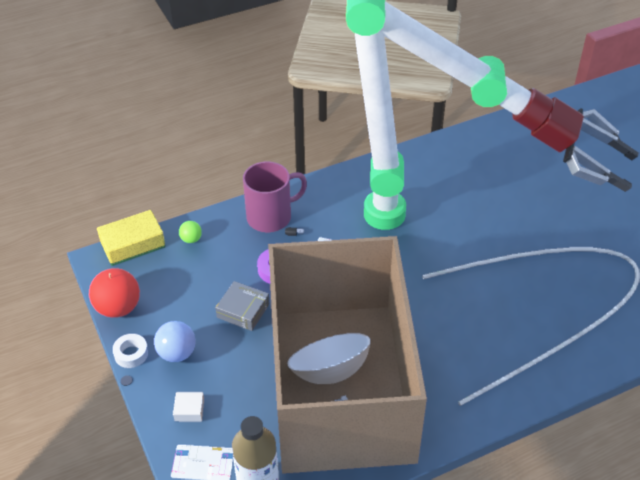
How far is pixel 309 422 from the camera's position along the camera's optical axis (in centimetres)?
127.0

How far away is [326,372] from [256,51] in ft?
7.060

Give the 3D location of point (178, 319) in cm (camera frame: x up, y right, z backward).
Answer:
(-13.3, -23.6, -156.2)

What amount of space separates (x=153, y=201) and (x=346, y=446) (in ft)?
5.405

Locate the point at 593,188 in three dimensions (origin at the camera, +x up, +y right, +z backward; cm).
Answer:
(9.7, 51.7, -176.8)

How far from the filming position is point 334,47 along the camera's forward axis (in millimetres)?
2577

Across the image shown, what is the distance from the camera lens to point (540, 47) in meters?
3.345

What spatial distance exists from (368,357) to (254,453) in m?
0.317

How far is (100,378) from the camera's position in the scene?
2.388 meters

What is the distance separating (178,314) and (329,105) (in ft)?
5.533

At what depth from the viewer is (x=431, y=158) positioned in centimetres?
182.9

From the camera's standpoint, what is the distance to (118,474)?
2.203m

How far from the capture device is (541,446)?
224.5 centimetres

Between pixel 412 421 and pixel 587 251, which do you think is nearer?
pixel 412 421

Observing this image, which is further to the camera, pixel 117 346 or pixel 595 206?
pixel 595 206

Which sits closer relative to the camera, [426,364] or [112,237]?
[426,364]

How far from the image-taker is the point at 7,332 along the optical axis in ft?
8.173
